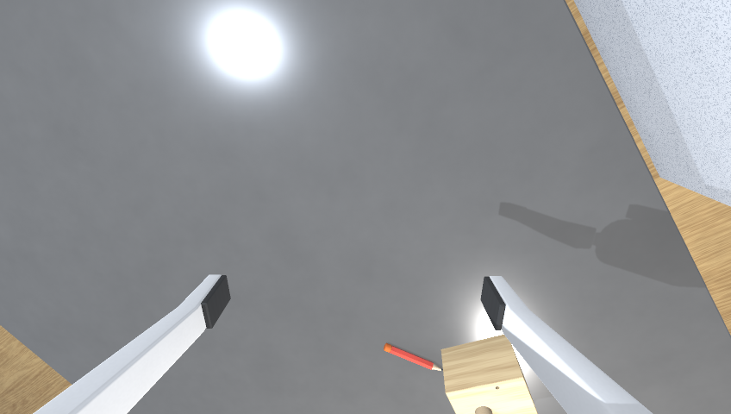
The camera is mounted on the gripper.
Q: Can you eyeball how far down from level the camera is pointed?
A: 67 deg
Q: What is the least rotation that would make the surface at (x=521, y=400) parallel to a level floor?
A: 0 deg
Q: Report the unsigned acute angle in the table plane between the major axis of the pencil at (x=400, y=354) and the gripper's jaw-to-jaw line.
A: 22 deg
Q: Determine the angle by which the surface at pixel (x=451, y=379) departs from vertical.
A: 0 deg
